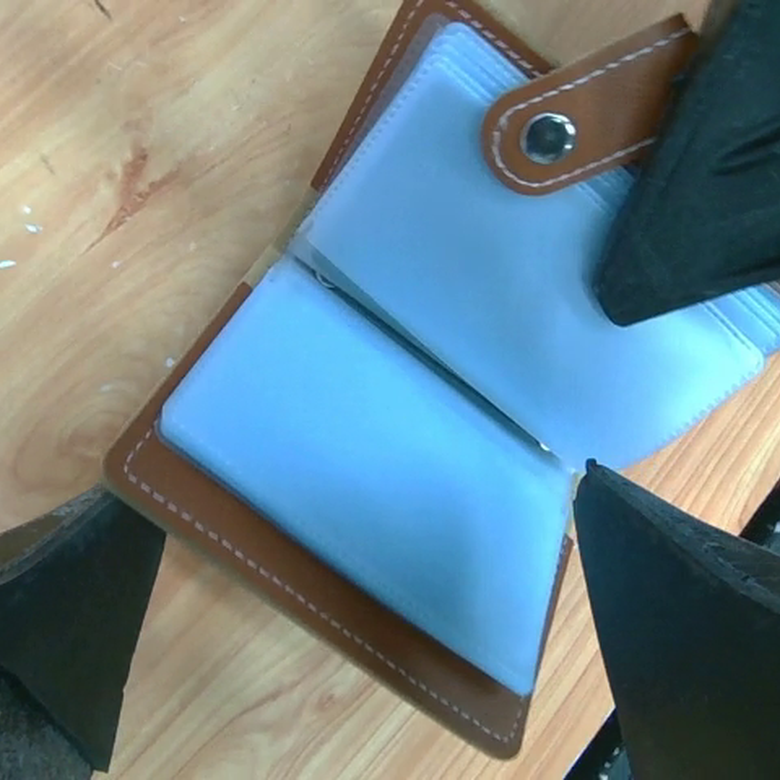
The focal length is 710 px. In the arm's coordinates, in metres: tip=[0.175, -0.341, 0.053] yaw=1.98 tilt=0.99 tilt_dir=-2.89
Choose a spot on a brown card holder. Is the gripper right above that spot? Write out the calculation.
Brown card holder: at (442, 366)
Going straight down, the gripper lands at: (373, 479)
Error right in the picture ≈ 0.019 m
Error up in the picture ≈ 0.027 m
Picture right, in the arm's axes = (cos(yaw), sin(yaw)) = (cos(1.98), sin(1.98)) = (-0.398, 0.917)
Picture up, in the arm's axes = (-sin(yaw), cos(yaw)) = (-0.917, -0.398)
Move = error right * picture right + error up * picture up = 0.019 * (-0.398, 0.917) + 0.027 * (-0.917, -0.398) = (-0.032, 0.007) m
Goal = tip + move = (0.175, -0.341) + (-0.032, 0.007) = (0.143, -0.334) m
Length of the move = sqrt((-0.032)^2 + 0.007^2) = 0.033 m
Lined up (within 0.02 m)? 0.033 >= 0.02, so no
